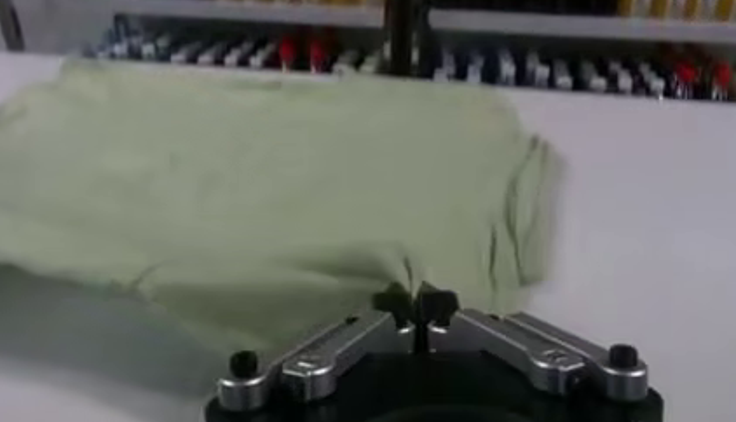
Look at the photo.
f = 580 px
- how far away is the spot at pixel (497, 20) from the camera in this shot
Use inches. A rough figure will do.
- About 50 inches.
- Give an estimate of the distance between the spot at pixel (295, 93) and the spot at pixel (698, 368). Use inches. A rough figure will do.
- About 18 inches.
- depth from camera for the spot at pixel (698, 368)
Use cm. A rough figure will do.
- About 31 centimetres.
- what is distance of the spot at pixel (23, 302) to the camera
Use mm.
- About 360 millimetres.
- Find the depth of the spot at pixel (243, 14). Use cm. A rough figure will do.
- About 139 centimetres.
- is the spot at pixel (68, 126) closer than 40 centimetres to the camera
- Nope.
